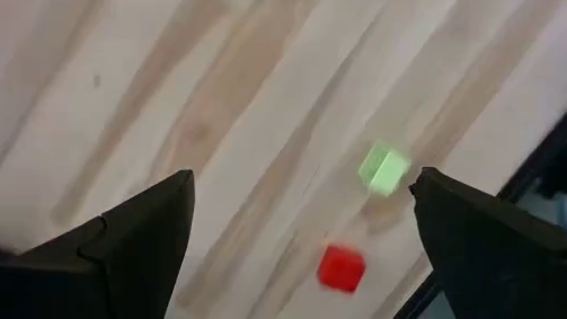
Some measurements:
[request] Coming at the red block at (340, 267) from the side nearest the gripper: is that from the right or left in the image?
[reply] left
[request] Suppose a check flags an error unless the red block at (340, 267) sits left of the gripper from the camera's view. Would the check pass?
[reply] no
